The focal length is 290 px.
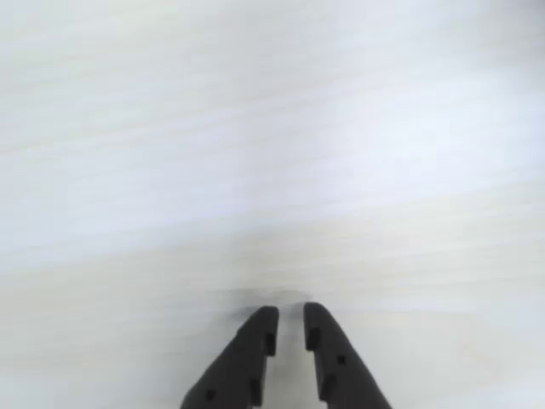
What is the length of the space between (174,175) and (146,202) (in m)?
0.02

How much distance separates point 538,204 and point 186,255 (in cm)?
14.5

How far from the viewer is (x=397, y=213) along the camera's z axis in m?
0.12

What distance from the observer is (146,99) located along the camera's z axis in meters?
0.13

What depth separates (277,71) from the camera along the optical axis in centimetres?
12.6

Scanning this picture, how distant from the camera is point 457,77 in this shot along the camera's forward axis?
0.388ft

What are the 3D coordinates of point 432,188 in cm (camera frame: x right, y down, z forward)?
(7.4, -1.4, 11.9)

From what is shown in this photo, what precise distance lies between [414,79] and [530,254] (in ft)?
0.27

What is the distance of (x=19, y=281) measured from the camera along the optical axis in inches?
5.45

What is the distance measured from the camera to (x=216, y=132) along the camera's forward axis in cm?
12.8

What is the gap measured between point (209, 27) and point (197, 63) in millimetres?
16

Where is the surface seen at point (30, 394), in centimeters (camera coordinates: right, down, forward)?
(-10.3, 8.0, 13.8)

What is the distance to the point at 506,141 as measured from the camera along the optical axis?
11.6 cm

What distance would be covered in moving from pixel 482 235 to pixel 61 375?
191 mm

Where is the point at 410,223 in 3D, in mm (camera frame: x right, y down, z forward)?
(66, 0, 120)

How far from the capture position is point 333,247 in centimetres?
12.3

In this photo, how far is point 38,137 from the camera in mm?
137

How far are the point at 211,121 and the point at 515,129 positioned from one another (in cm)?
12.3
